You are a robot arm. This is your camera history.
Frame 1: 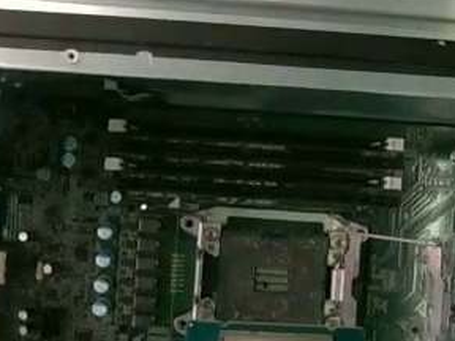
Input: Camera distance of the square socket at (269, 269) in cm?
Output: 34.2
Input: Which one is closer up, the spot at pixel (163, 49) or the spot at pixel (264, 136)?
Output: spot at pixel (163, 49)
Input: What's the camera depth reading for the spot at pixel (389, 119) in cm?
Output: 34.2
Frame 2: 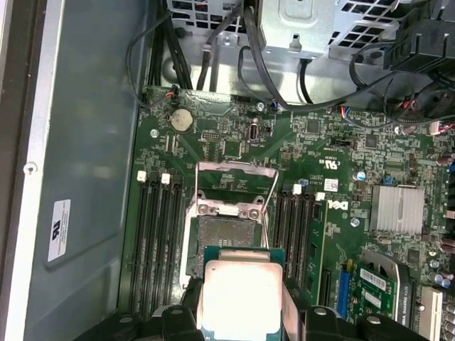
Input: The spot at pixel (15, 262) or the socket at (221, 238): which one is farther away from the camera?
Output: socket at (221, 238)
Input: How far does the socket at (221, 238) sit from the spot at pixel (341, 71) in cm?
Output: 20.4
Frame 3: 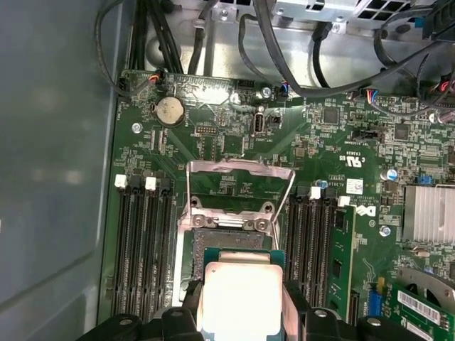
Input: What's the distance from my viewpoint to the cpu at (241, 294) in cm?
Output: 14.8
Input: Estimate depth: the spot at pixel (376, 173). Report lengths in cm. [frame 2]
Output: 26.8
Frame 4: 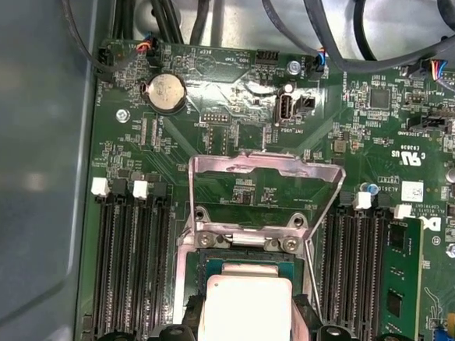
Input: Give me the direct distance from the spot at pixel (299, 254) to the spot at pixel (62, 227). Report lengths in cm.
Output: 12.4
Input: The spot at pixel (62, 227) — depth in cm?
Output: 15.1
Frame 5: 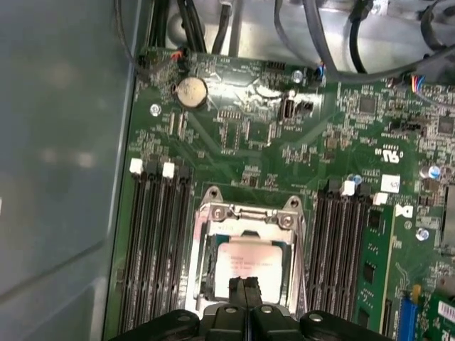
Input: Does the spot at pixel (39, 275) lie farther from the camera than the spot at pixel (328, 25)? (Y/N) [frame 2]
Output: N
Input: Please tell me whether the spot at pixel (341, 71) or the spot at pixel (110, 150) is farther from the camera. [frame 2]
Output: spot at pixel (341, 71)
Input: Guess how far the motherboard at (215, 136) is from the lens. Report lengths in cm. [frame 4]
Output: 17.5
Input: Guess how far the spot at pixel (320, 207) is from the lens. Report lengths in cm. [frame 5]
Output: 19.0
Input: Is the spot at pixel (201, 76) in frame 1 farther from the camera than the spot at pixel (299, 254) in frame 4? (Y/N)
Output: Y
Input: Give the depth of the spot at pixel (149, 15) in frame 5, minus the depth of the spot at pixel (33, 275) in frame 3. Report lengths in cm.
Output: 7.9
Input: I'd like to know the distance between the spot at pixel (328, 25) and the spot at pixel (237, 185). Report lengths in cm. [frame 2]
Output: 14.5
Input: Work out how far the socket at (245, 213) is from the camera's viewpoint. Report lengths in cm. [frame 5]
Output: 18.7
